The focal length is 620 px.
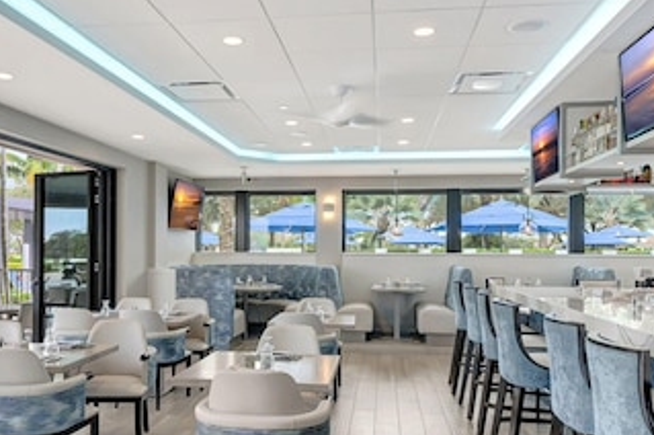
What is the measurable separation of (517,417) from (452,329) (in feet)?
18.2

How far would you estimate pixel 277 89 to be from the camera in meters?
5.96

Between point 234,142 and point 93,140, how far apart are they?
2.00 metres

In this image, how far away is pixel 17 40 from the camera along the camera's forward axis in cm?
397

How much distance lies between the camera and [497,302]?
3.91 meters

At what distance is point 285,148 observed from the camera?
30.5ft

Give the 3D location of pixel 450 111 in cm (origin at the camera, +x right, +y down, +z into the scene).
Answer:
(132, -112, 685)

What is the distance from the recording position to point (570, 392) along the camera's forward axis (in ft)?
8.90

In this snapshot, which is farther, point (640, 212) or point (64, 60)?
point (640, 212)

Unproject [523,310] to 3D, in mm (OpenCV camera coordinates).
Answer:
(1806, 871, 5740)

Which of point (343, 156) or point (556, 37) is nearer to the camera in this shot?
point (556, 37)

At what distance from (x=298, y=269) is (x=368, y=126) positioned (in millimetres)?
3880

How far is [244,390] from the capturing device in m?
2.81

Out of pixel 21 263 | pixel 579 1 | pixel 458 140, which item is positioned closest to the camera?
pixel 579 1

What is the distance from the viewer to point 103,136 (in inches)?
288

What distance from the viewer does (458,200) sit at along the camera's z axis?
1134cm

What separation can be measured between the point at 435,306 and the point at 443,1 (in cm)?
630

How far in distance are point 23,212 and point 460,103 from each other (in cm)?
1353

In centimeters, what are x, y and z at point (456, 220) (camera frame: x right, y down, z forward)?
(232, 8, 1134)

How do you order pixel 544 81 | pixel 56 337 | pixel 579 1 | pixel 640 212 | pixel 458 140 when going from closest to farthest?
pixel 579 1 → pixel 56 337 → pixel 544 81 → pixel 458 140 → pixel 640 212

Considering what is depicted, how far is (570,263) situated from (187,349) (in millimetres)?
6839

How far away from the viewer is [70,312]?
17.9 feet
